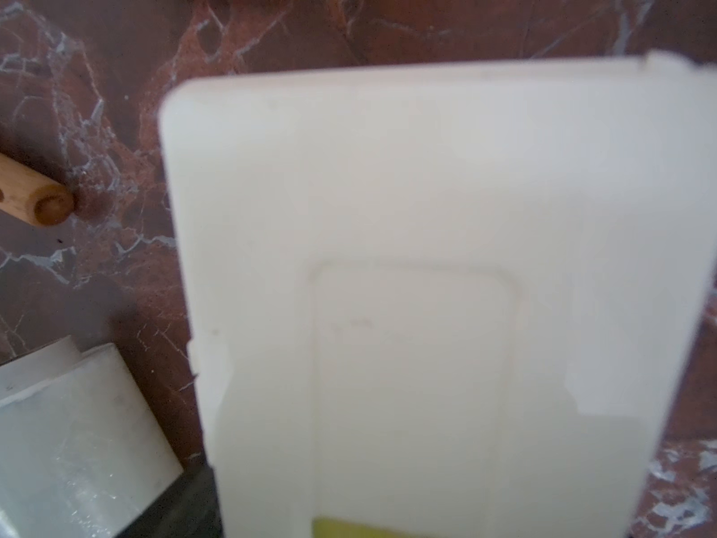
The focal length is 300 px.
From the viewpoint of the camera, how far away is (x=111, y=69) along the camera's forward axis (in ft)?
0.476

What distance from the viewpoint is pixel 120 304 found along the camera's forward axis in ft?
0.582

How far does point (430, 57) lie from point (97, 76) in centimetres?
15.4

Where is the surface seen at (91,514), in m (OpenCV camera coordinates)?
(-0.129, 0.111, 0.151)

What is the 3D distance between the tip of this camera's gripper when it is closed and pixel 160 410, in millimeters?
164

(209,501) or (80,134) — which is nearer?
(209,501)

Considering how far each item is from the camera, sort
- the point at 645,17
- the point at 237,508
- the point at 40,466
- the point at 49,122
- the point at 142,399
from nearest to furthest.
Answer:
the point at 237,508
the point at 645,17
the point at 40,466
the point at 49,122
the point at 142,399

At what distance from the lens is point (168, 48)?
138 mm

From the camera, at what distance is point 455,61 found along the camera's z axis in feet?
0.391

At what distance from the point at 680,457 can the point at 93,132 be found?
0.325m

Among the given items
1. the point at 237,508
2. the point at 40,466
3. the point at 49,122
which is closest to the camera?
the point at 237,508

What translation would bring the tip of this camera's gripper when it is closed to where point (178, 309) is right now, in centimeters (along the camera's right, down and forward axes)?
(-10.4, -3.1, 7.7)

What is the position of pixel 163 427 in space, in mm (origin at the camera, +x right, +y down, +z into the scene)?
(-124, 94, 196)

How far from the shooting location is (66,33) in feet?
0.475

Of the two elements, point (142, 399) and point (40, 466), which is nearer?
point (40, 466)

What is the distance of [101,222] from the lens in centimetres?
16.6

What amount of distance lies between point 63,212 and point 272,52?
0.132 m

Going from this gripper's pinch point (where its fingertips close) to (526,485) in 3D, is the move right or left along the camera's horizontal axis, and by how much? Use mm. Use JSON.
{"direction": "right", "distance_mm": 26}

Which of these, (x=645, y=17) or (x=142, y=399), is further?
(x=142, y=399)

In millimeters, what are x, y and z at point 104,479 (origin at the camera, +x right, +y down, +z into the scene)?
(-127, 98, 155)

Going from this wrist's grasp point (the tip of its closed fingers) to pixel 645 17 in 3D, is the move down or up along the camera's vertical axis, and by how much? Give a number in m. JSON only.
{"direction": "up", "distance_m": 0.136}

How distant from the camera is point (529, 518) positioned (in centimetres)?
5.5

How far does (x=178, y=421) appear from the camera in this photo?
0.630ft

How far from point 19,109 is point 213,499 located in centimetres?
20.7

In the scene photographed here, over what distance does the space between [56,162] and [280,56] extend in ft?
0.427

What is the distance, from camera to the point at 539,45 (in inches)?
4.44

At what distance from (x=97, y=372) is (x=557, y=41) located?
0.250 m
